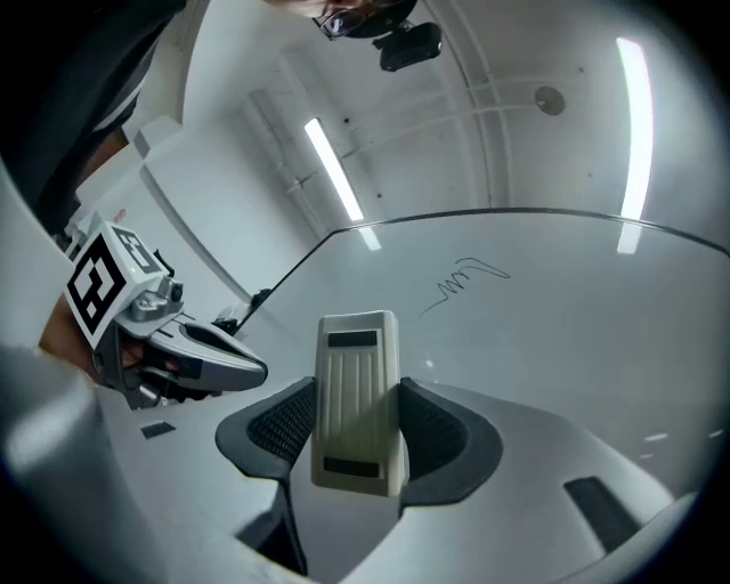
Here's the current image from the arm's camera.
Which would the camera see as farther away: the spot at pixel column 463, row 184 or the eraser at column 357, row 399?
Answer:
That would be the spot at pixel column 463, row 184.
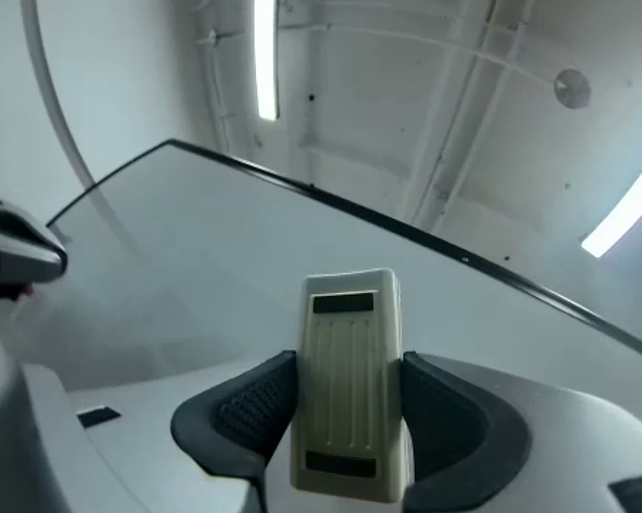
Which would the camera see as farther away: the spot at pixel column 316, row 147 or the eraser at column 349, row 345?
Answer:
That would be the spot at pixel column 316, row 147.
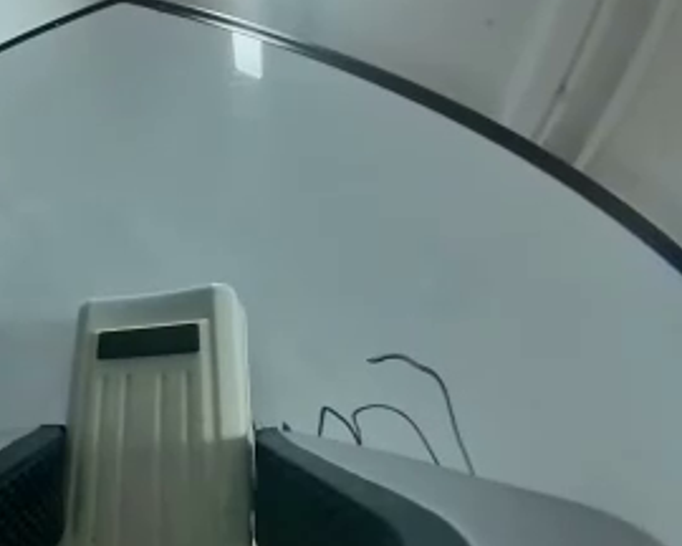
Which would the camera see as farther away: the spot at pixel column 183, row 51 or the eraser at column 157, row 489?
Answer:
That would be the spot at pixel column 183, row 51.
